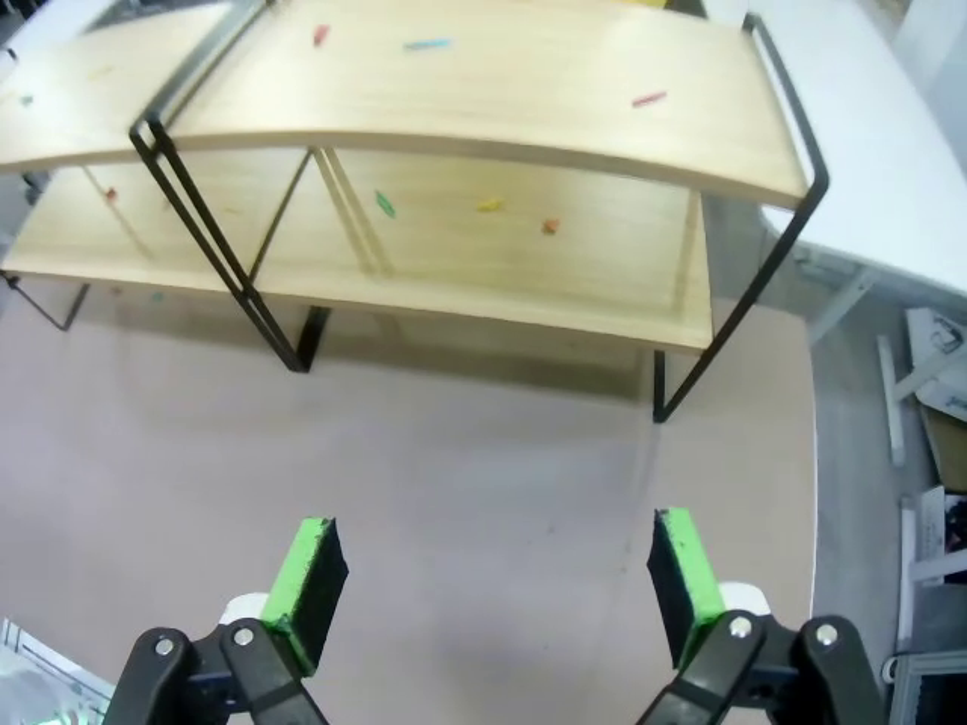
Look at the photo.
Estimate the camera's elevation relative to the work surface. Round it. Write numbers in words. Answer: twenty-one inches
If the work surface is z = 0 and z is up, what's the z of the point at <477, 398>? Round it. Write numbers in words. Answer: zero inches
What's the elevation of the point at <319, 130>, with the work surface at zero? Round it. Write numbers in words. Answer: thirteen inches
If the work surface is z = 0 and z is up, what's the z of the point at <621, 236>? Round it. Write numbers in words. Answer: six inches
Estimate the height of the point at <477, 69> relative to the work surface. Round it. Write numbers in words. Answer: thirteen inches
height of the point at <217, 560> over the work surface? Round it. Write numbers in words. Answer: zero inches
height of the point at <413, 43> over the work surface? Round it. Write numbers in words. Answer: thirteen inches
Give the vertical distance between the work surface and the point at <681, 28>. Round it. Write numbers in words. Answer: thirteen inches
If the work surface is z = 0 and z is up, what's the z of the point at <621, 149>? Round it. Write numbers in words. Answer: thirteen inches
